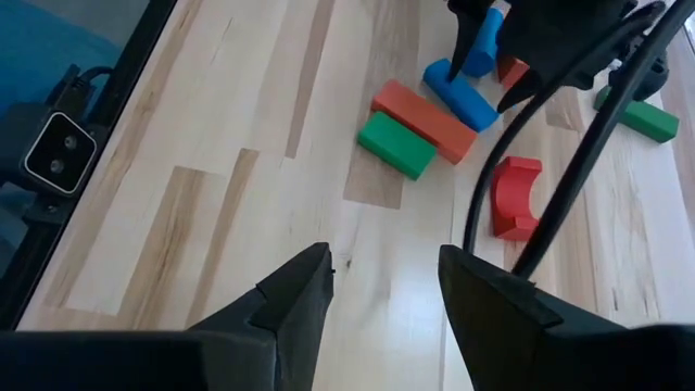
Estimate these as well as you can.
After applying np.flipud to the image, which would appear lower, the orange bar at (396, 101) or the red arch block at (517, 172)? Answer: the orange bar
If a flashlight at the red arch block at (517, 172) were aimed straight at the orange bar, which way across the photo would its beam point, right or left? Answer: left
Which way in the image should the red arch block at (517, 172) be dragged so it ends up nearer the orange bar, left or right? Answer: left
